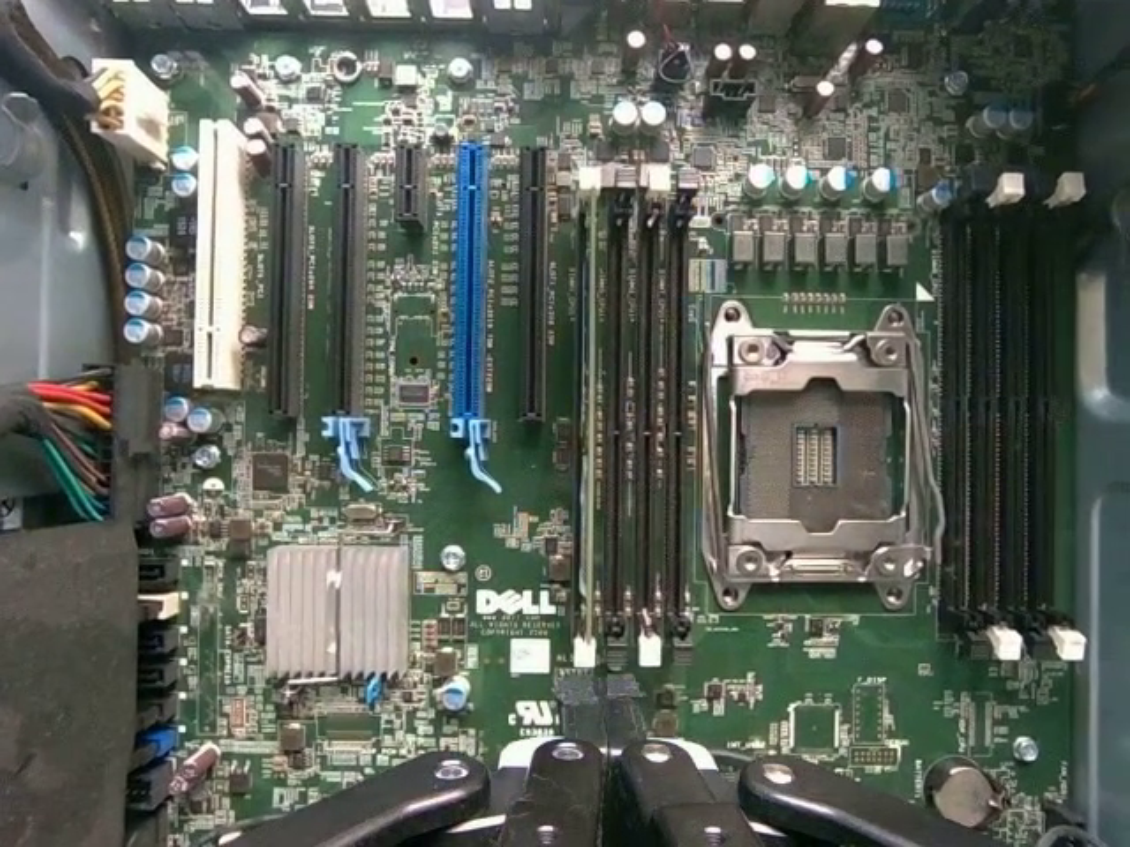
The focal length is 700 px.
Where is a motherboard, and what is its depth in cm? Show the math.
Pixel: (618, 360)
Opposite edges: (161, 425), (1071, 423)
Apparent size = sqrt((1071 - 161)^2 + (425 - 423)^2) = 910 px
Physical size ≈ 30.6 cm
Distance = focal length * physical size / apparent size = 700 * 30.6 / 910 = 23.5 cm
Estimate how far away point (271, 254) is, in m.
0.225
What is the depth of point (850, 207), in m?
0.239
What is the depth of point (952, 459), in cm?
23.3
